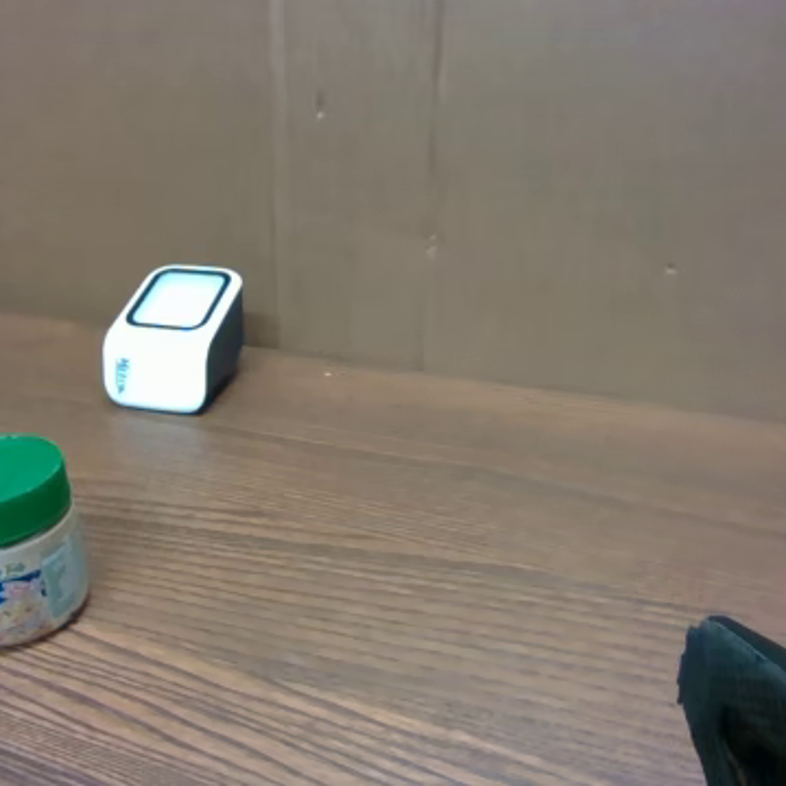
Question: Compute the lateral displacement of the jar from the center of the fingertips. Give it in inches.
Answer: Left by 6.0 in

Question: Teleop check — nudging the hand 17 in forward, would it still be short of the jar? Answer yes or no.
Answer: No

